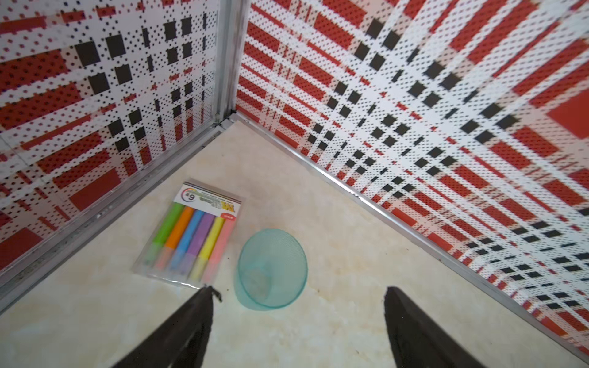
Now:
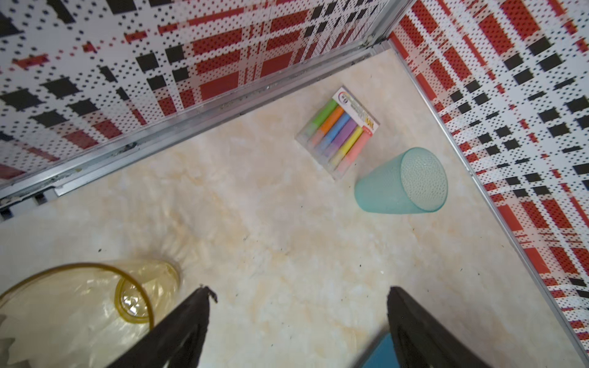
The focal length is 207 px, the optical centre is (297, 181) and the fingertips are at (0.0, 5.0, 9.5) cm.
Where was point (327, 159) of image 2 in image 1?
[185, 275]
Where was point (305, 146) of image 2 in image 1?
[150, 276]
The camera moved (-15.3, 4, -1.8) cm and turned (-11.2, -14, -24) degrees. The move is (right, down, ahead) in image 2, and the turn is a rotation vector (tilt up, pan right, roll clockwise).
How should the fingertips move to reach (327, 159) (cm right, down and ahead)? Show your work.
Match in image 1: (185, 275)
Lens distortion: small
Corrected for the turn = (185, 275) rotated by (11.2, 14, 24) degrees = (230, 188)
Parallax in x = 230 - 327 = -97 px
Pixels from centre = 230 - 297 = -67 px
Depth = (focal length · move right - pixels from centre · move ahead) / parallax = (207 · (-15.3) - (-67) · (-1.8)) / (-97) = (-3167.1 - 120.6) / (-97) = -3287.7 / (-97) = 33.9 cm
Right of the camera = (x - centre x) · depth / focal length = (327 - 297) · 33.9 / 207 = 4.9 cm
Down from the camera = (y - centre y) · depth / focal length = (159 - 181) · 33.9 / 207 = -3.6 cm
Offset = (right, down, depth) - fingertips = (4.9, -3.6, 33.9) - (0.0, 5.0, 9.5) = (4.9, -8.6, 24.4) cm
Between the fingers? no
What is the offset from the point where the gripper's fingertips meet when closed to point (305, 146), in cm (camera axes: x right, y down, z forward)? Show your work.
Match in image 1: (150, 276)
Lens distortion: small
Corrected for the turn = (150, 276) rotated by (11.2, 14, 24) degrees = (206, 176)
Parallax in x = 206 - 305 = -99 px
Pixels from centre = 206 - 297 = -91 px
Depth = (focal length · move right - pixels from centre · move ahead) / parallax = (207 · (-15.3) - (-91) · (-1.8)) / (-99) = (-3167.1 - 163.8) / (-99) = -3330.9 / (-99) = 33.6 cm
Right of the camera ≈ 1.3 cm
Down from the camera ≈ -5.3 cm
Offset = (right, down, depth) - fingertips = (1.3, -5.3, 33.6) - (0.0, 5.0, 9.5) = (1.3, -10.3, 24.1) cm
Between the fingers? no
